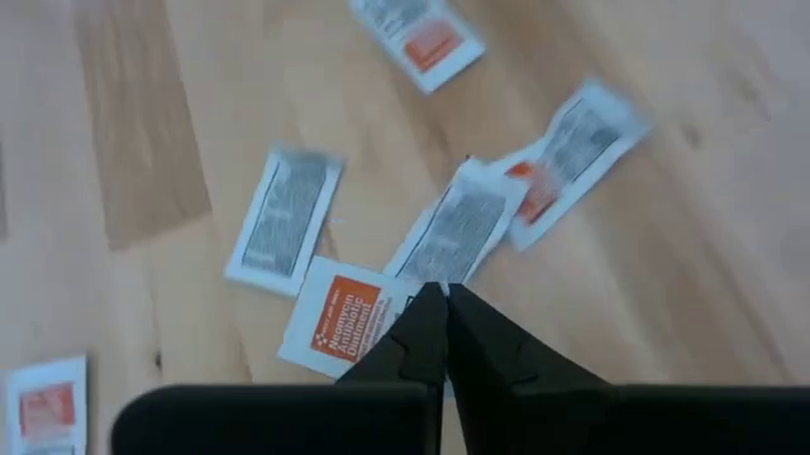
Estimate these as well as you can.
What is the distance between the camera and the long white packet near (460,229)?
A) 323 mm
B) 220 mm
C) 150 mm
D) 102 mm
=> C
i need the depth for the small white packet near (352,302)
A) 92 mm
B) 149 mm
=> B
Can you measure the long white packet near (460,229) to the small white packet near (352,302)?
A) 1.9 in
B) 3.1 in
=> A
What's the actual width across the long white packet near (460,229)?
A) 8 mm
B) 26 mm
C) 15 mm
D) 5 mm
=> B
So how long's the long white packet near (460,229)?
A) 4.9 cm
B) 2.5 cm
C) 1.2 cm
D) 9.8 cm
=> A
